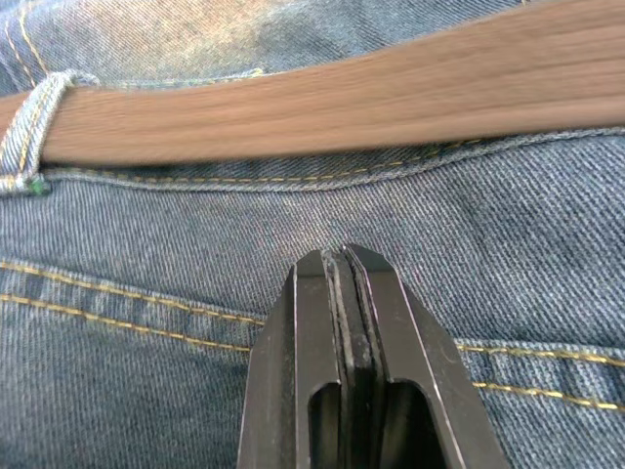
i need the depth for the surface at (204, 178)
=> The depth is 11.0 cm.
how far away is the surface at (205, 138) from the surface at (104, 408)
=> My estimate is 7.4 cm.
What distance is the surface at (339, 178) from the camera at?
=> 10.6 cm from the camera.
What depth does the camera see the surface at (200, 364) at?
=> Looks like 9.1 cm.
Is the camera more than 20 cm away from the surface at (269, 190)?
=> No.
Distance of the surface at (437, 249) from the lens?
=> I'd say 9.5 cm.
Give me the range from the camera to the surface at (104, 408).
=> Roughly 9.1 cm.
